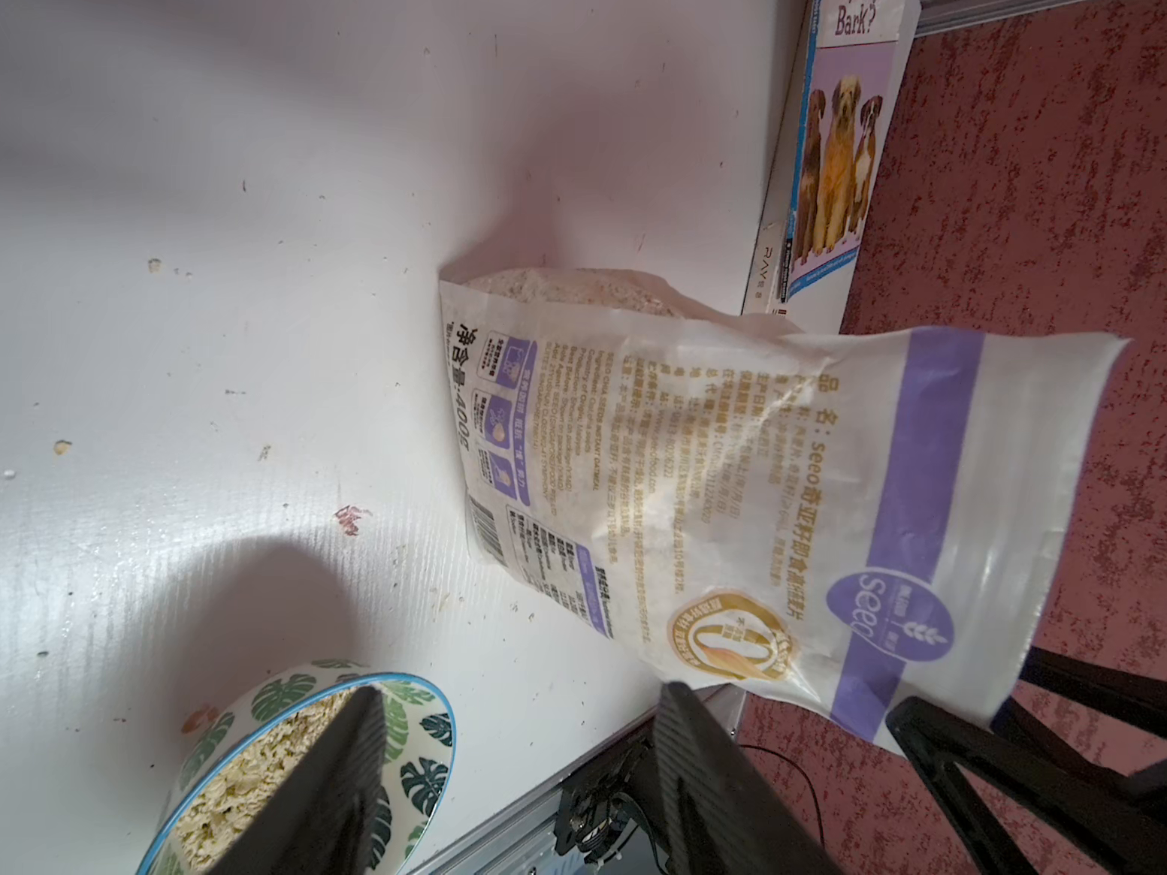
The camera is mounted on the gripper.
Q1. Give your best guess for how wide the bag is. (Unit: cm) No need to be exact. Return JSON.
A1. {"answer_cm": 12}

